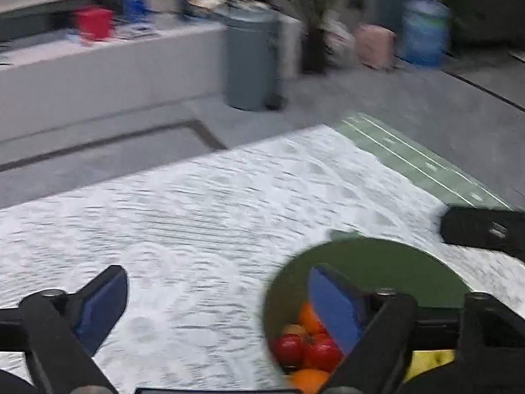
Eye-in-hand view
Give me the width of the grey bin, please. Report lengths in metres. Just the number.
0.24
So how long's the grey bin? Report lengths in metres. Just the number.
0.45
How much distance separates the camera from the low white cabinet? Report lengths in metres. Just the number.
1.55
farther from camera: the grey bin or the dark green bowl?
grey bin
